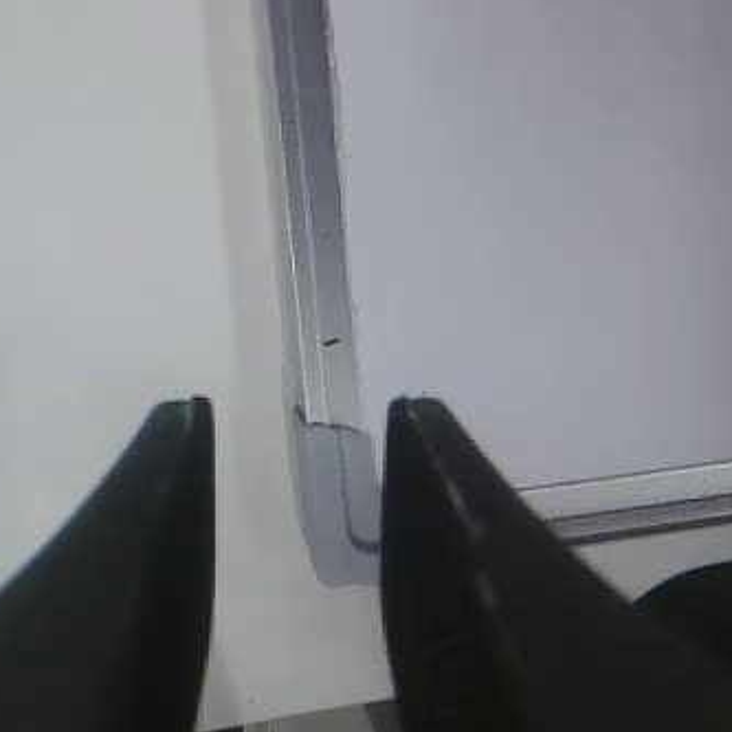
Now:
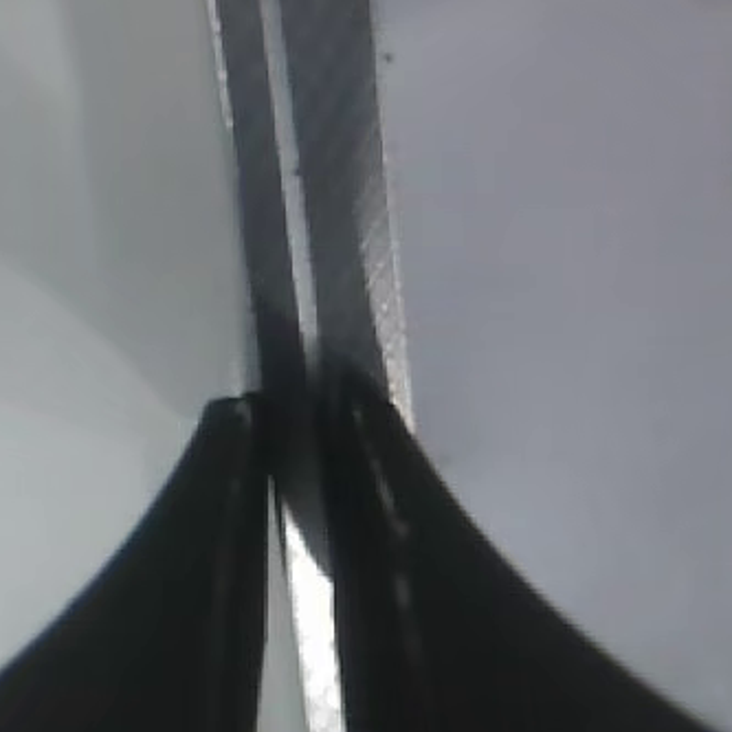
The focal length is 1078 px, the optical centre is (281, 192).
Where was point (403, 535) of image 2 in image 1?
on the gripper
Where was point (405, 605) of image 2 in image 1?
on the gripper
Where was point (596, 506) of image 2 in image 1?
out of view
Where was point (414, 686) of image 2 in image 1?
on the gripper
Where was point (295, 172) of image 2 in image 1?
out of view
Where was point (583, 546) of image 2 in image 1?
out of view
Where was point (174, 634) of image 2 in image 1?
on the gripper
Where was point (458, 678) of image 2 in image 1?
on the gripper
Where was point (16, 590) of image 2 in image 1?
out of view
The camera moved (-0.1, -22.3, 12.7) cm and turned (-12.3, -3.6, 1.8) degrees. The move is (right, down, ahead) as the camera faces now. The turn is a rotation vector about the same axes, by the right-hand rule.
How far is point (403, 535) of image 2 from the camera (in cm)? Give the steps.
In image 1: it moves with the camera, so can't triangulate
Estimated depth ≈ 8.7 cm
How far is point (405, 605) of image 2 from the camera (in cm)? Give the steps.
In image 1: it moves with the camera, so can't triangulate
Estimated depth ≈ 7.8 cm
